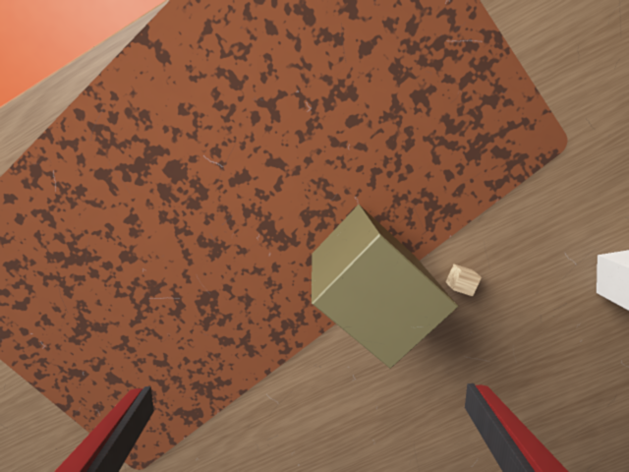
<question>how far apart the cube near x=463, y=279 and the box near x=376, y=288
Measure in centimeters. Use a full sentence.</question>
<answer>The segment joining the cube near x=463, y=279 and the box near x=376, y=288 has a length of 11.6 centimeters.</answer>
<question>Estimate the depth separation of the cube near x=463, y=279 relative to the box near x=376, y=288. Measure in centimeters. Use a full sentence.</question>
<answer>Subtracting the depth of the box near x=376, y=288 from that of the cube near x=463, y=279 gives 8.3 centimeters.</answer>
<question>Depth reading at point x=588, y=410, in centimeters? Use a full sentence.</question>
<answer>Point x=588, y=410 lies at roughly 33.6 centimeters from the camera.</answer>
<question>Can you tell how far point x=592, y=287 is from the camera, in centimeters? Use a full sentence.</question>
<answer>Seen from the camera, point x=592, y=287 lies at a depth of 30.5 centimeters.</answer>
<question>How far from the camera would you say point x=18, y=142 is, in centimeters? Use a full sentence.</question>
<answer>In camera coordinates, point x=18, y=142 has a depth of 27.4 centimeters.</answer>
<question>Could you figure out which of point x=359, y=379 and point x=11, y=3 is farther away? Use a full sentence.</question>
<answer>Of the two, point x=359, y=379 and point x=11, y=3, the farther is point x=11, y=3.</answer>
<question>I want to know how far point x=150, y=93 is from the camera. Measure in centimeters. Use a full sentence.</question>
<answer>Seen from the camera, point x=150, y=93 lies at a depth of 26.4 centimeters.</answer>
